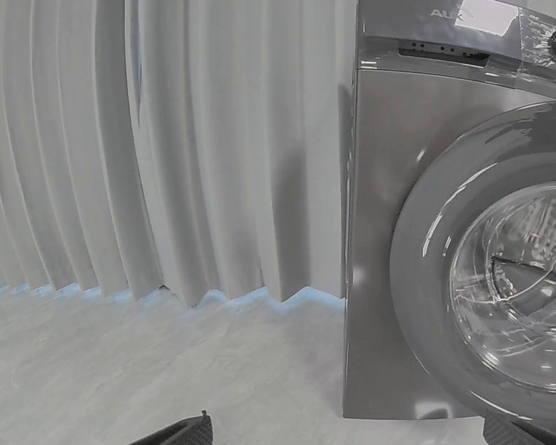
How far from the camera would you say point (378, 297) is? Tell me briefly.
Around 44.9 centimetres.
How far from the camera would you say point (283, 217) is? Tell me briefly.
Around 98.9 centimetres.
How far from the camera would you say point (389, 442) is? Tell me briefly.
Around 51.0 centimetres.
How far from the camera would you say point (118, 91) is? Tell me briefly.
Around 97.1 centimetres.
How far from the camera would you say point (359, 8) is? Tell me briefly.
Around 32.6 centimetres.
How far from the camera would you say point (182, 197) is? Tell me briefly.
Around 105.0 centimetres.
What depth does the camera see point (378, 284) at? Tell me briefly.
Around 44.0 centimetres.
